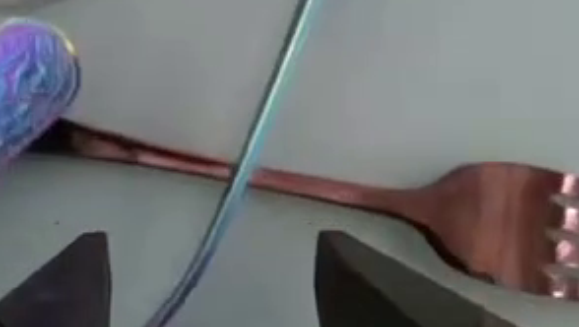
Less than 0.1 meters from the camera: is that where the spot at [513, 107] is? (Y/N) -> N
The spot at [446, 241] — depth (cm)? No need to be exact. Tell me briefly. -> In camera coordinates, the spot at [446, 241] has a depth of 15 centimeters.
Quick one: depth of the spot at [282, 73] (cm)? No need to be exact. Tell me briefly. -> The estimated depth of the spot at [282, 73] from the camera is 15 centimeters.
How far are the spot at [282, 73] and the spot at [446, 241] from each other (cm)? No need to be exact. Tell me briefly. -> The distance of the spot at [282, 73] from the spot at [446, 241] is about 5 centimeters.
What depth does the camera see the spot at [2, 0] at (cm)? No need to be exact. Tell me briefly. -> In this image, the depth of the spot at [2, 0] is roughly 14 centimeters.
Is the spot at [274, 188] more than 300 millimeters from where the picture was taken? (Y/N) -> N
